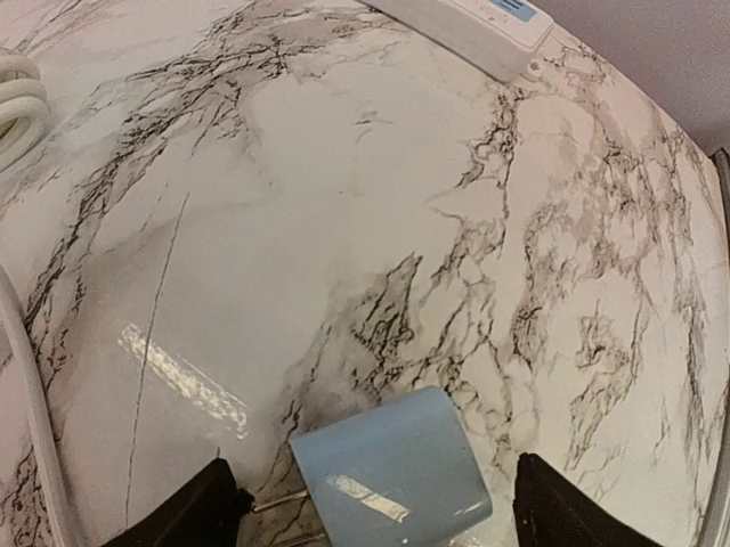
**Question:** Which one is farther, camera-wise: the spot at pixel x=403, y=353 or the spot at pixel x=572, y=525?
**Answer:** Comparing the spot at pixel x=572, y=525 and the spot at pixel x=403, y=353, the more distant object is the spot at pixel x=403, y=353.

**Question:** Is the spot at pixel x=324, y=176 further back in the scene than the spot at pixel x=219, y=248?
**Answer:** yep

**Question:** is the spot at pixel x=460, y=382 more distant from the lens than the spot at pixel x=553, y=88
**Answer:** nope

